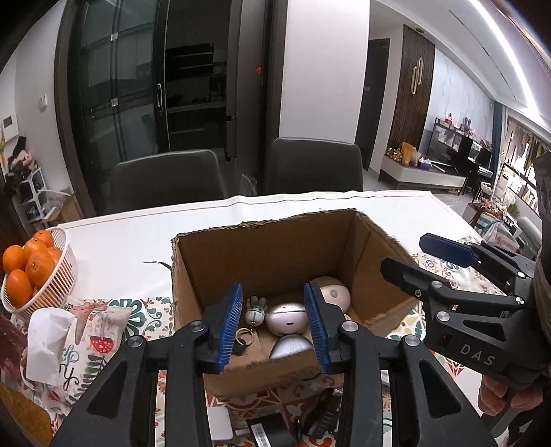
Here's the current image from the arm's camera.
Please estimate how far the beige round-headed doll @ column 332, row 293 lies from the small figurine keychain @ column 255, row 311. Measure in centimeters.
10.9 cm.

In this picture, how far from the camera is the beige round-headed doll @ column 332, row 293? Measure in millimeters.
280 mm.

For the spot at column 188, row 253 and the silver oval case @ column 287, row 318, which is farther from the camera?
The silver oval case @ column 287, row 318.

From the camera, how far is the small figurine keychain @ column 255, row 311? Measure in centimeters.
27.2 cm.

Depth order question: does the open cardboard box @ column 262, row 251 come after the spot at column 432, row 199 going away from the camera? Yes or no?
No.

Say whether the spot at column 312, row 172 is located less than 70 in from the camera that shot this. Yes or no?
Yes.

